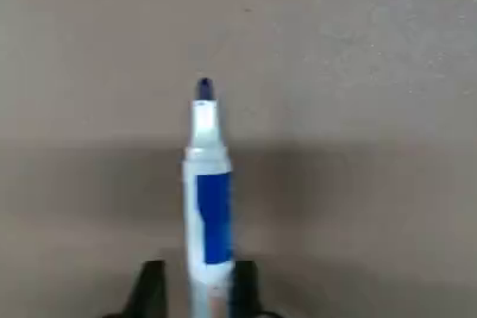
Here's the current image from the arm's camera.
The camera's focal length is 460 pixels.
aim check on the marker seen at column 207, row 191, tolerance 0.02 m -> nope
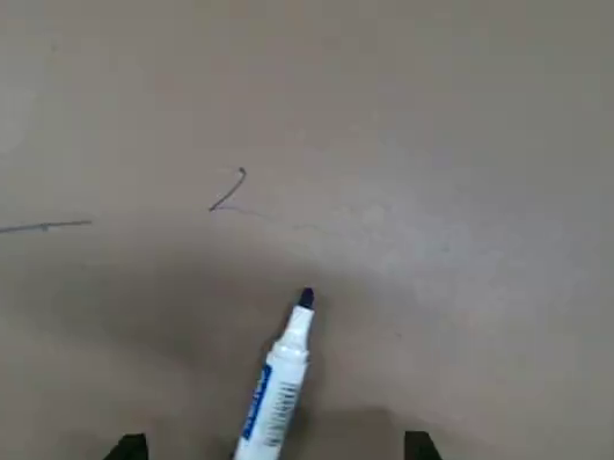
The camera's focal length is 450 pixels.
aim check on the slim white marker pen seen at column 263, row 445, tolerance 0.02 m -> yep
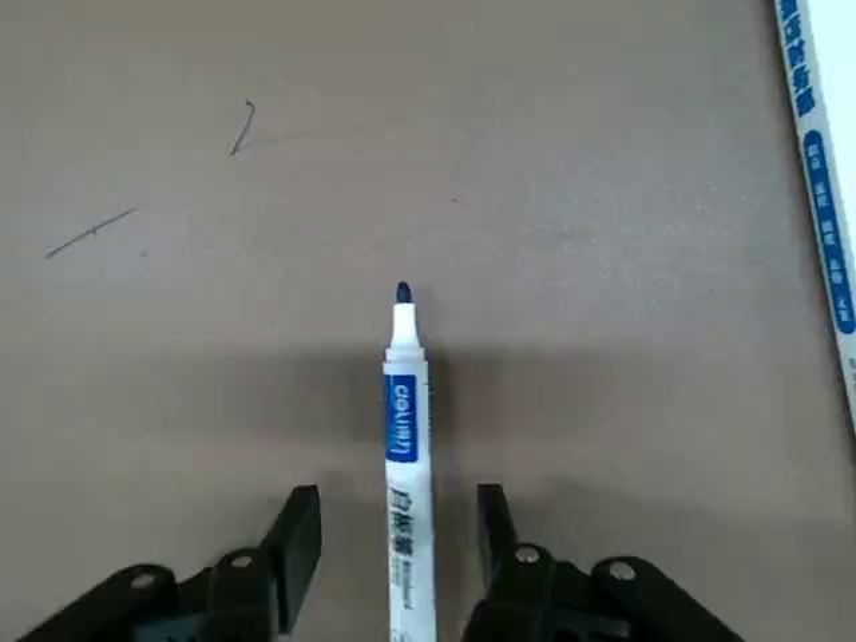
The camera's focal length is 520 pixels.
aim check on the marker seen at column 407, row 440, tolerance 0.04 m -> yep
